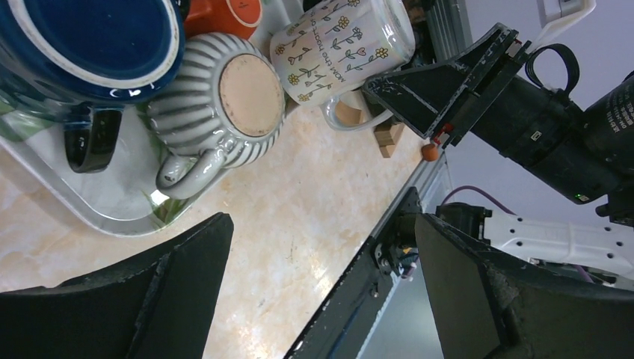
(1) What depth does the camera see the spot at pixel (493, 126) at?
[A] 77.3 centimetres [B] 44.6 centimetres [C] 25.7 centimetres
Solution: C
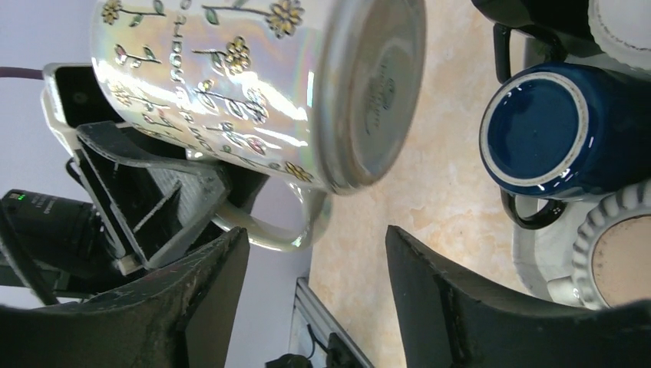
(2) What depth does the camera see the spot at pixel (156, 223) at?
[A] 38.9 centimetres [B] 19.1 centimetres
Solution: B
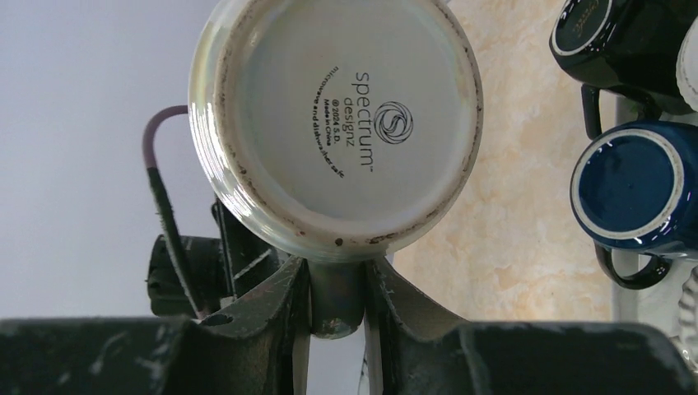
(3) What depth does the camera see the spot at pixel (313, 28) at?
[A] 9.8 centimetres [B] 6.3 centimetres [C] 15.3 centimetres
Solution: A
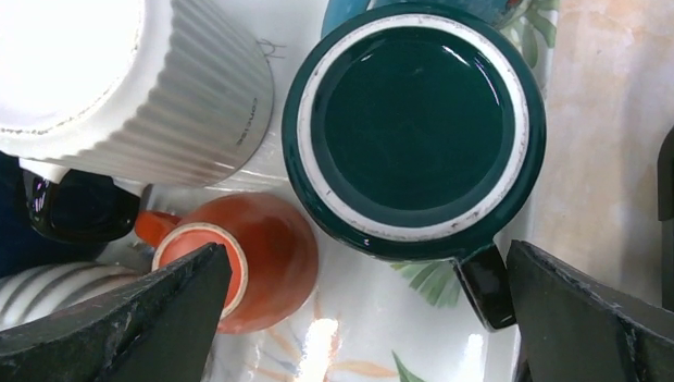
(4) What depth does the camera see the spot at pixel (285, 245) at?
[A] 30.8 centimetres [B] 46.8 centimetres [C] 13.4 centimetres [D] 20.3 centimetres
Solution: D
